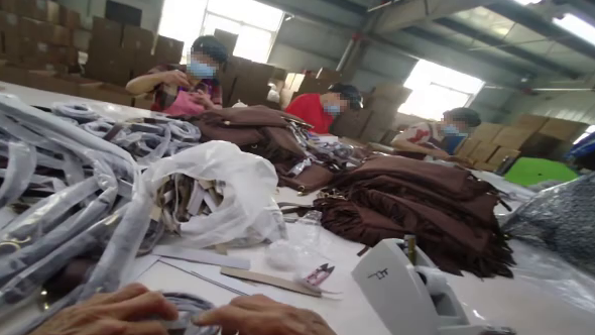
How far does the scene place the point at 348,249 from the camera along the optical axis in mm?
588

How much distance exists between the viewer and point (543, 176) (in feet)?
8.334

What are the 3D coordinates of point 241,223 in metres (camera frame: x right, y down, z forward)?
(-0.087, 0.113, 0.462)

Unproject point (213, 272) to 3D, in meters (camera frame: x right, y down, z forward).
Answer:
(-0.114, 0.187, 0.392)

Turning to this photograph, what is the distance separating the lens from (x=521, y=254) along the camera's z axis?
866mm

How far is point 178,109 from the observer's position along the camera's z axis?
5.208 feet

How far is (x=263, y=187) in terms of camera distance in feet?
1.607

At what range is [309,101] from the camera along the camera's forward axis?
81.64 inches

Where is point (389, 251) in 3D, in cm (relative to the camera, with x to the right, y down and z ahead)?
(13.2, 16.5, 47.3)

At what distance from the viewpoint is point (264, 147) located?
1.016 m

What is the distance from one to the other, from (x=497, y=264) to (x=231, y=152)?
645 mm

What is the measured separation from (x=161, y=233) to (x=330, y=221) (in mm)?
362

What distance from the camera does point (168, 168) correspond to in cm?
45.4

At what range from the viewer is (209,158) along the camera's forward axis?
1.653 ft
